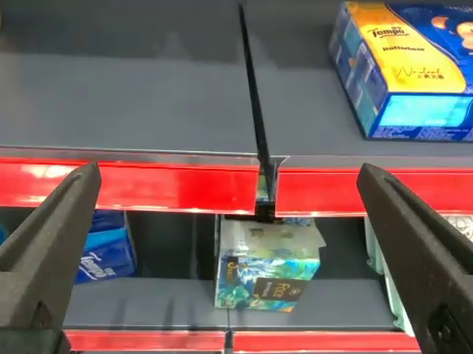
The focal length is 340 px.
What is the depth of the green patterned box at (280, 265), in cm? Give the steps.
Real span ≈ 13.3 cm
Endpoints: (218, 262), (317, 268)
Span in pixels = √((317 − 218)² + (268 − 262)²) = 99 px
Depth = focal length × real span ÷ span in pixels = 340 × 13.3 ÷ 99 = 45.7 cm
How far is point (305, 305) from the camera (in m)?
0.604
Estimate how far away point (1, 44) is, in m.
0.352
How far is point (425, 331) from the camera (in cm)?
8.7
